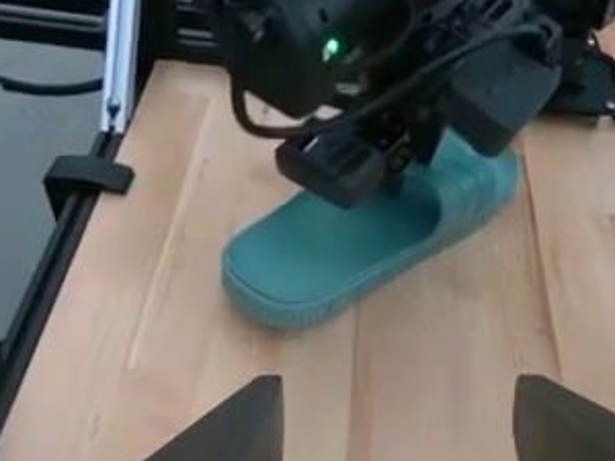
The range from the camera to the spot at pixel <566, 17> is 54cm.
A straight line from the spot at pixel <566, 17> to the spot at pixel <478, 189> would be 18cm long.
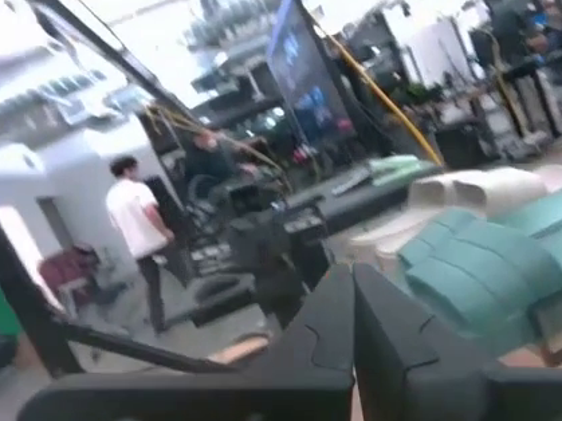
The range from the camera to the spot at pixel <487, 87> is 482cm.
A straight line from the spot at pixel <244, 0> to the spot at pixel <79, 196> would be 292cm long.
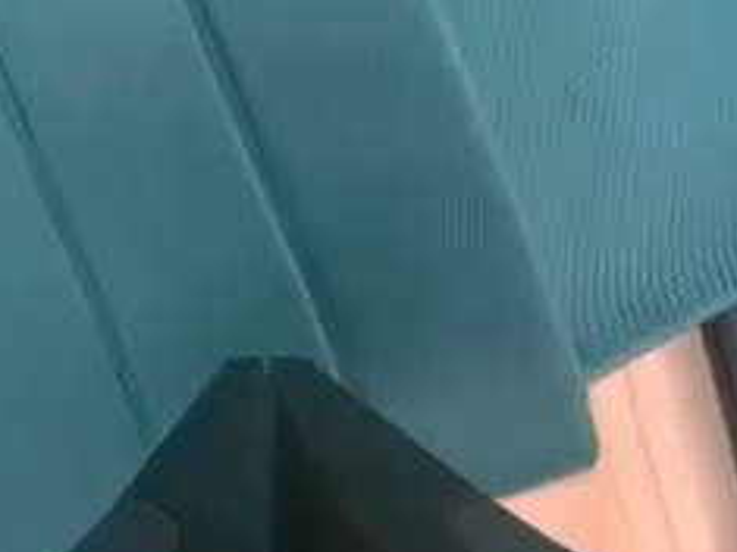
The range from the camera to the spot at pixel <268, 58> is 13cm.
A straight line from the spot at pixel <211, 105> to the spot at pixel <268, 58> would be 1cm long.
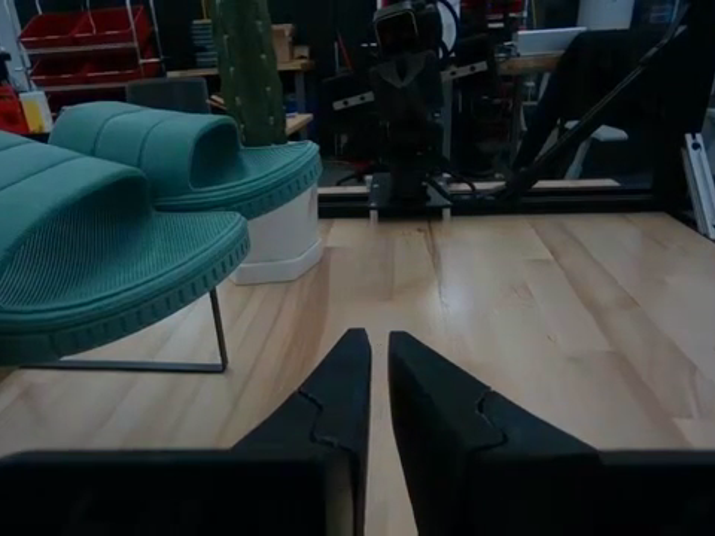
The range from the camera to the spot at pixel <130, 301> is 17cm.
A straight line from the spot at pixel <687, 30> to the spot at pixel <96, 160> would be 72cm long.
